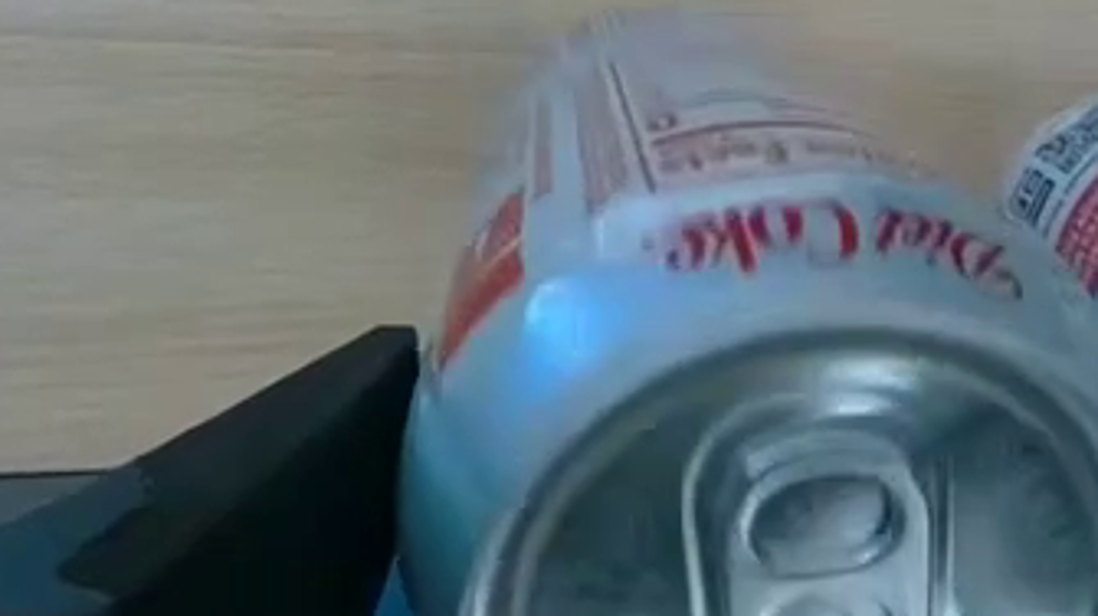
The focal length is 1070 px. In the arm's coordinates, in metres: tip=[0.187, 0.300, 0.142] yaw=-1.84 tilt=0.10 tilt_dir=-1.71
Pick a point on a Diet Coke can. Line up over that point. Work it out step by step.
Diet Coke can: pixel (781, 502)
Going straight down, the gripper lands at: (773, 387)
Error right in the picture ~ -0.006 m
Error up in the picture ~ 0.009 m (as if seen from straight overhead; perspective puts the point's pixel below the landing spot)
Picture right, in the arm's axes = (cos(yaw), sin(yaw)) = (cos(-1.84), sin(-1.84)) = (-0.266, -0.964)
Picture up, in the arm's axes = (-sin(yaw), cos(yaw)) = (0.964, -0.266)
Move = error right * picture right + error up * picture up = -0.006 * (-0.266, -0.964) + 0.009 * (0.964, -0.266) = (0.010, 0.003) m
Goal = tip + move = (0.187, 0.300) + (0.010, 0.003) = (0.197, 0.303) m
Distance to move = sqrt(0.010**2 + 0.003**2) = 0.010 m
Lined up to begin with (within 0.02 m)? 0.010 < 0.02, so yes
